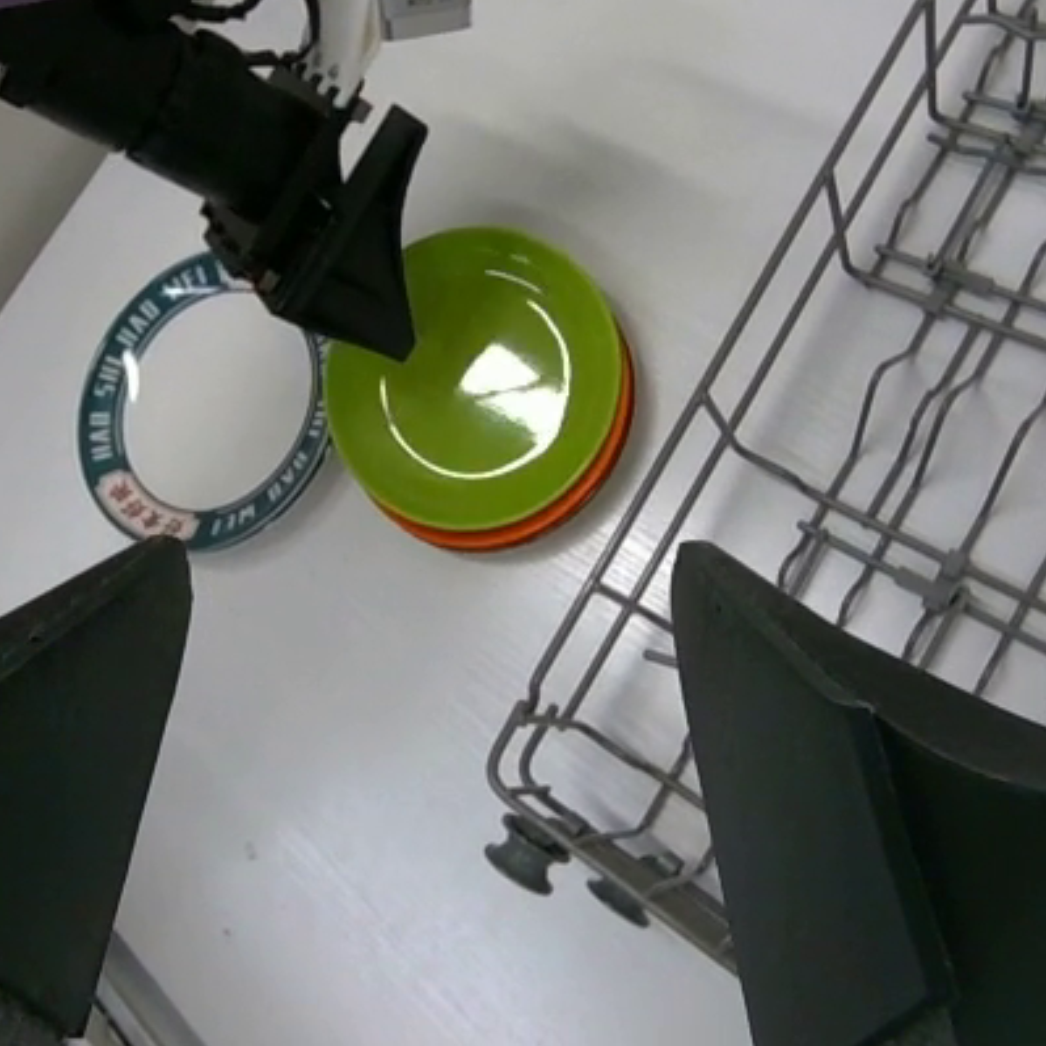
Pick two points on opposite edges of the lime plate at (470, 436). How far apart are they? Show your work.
Physical size: about 15.1 cm
Opposite edges: (385, 508), (570, 263)
Size in pixels = sqrt((570 - 385)^2 + (508 - 263)^2) = 307 px
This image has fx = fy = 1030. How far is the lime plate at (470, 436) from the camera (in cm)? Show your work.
Distance = focal length * physical size / size in pixels = 1030 * 15.1 / 307 = 50.7 cm
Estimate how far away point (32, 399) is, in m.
0.668
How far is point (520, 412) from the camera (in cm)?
49.9
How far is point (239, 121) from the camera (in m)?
0.399
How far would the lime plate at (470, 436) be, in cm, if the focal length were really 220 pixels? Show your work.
Distance = focal length * physical size / size in pixels = 220 * 15.1 / 307 = 10.8 cm
